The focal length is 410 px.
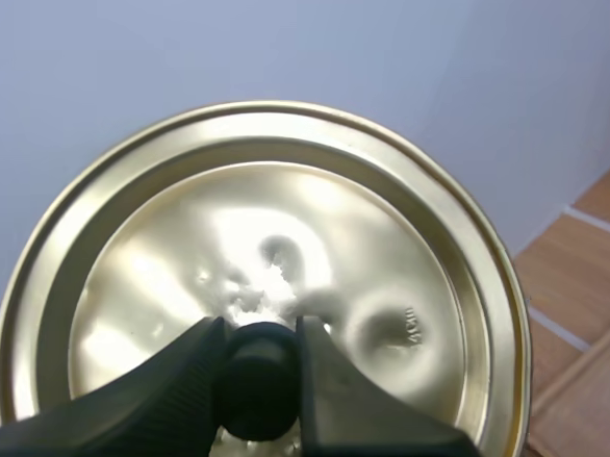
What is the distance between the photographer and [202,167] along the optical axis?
0.146 m

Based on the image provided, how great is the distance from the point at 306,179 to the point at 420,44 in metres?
0.238

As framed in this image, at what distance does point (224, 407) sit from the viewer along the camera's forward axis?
10.7cm

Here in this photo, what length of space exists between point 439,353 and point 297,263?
61mm

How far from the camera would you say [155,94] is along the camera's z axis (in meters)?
0.256

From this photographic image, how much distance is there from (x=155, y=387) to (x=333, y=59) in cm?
27.4

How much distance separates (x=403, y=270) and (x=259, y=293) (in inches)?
2.06

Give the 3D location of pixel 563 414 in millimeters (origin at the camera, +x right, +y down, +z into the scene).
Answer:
(302, 218, 467)

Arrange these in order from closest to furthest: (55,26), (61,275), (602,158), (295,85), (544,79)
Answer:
(61,275)
(55,26)
(295,85)
(544,79)
(602,158)

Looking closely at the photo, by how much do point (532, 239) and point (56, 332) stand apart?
531 millimetres

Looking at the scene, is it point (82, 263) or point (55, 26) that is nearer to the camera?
point (82, 263)

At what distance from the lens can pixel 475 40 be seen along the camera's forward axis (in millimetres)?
348

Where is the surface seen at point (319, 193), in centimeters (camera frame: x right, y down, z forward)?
(0.5, -1.3, 14.8)

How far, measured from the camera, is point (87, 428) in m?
0.062

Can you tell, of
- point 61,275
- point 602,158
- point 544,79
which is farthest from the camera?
point 602,158

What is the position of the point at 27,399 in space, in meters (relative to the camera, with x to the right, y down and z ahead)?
(-0.095, 0.058, 0.136)

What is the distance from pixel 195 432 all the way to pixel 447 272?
9.9 cm

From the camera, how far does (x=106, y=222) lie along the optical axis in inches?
5.63

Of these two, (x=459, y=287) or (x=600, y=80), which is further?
(x=600, y=80)

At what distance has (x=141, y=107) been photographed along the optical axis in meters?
0.255

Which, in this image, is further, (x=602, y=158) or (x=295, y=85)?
(x=602, y=158)

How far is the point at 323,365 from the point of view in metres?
0.087

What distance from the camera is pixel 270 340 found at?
0.116m
